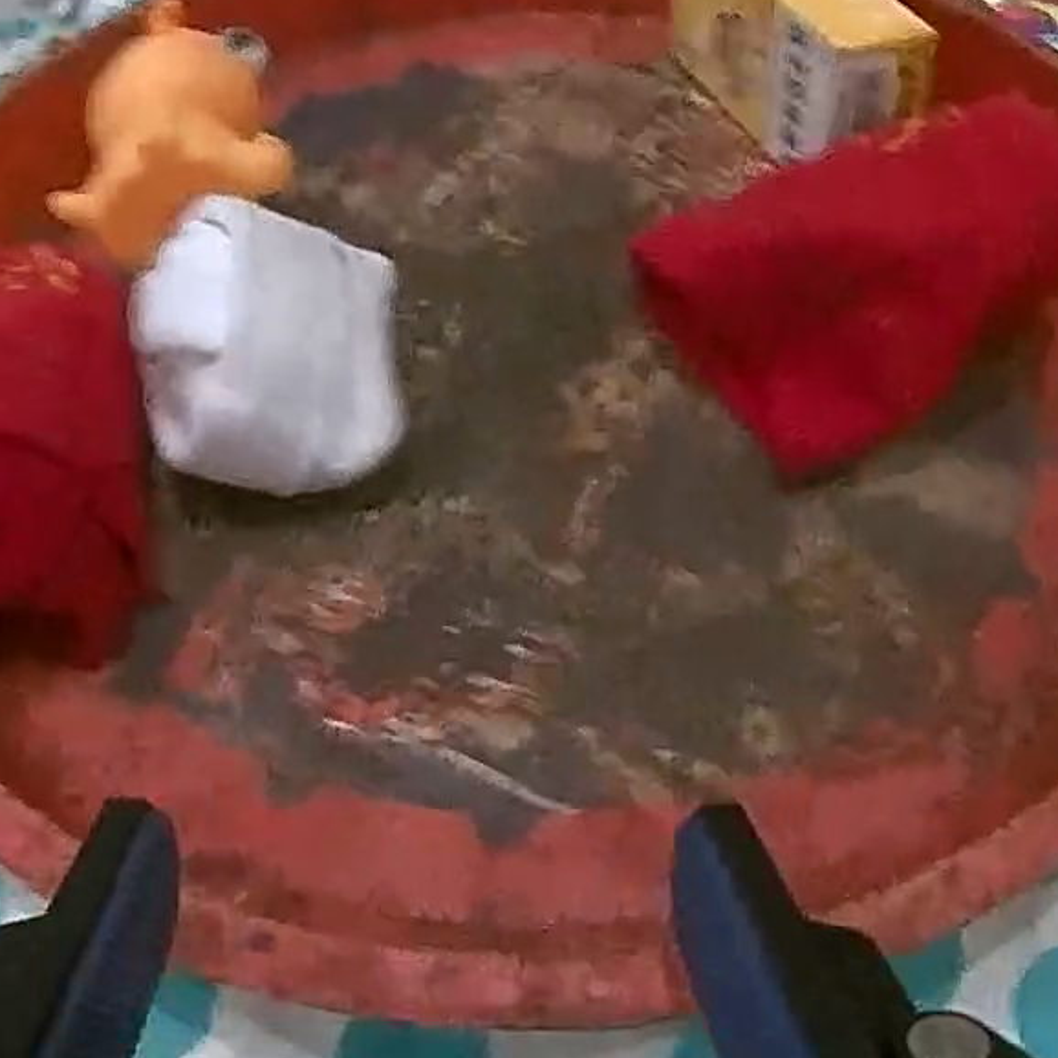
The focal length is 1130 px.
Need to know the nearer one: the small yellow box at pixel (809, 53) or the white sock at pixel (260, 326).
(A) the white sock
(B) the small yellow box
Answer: (A) the white sock
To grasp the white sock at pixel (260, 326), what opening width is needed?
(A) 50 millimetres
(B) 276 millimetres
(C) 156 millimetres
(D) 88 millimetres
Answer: (A) 50 millimetres
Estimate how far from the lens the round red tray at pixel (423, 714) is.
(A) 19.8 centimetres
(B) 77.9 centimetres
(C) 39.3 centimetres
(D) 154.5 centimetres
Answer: (A) 19.8 centimetres
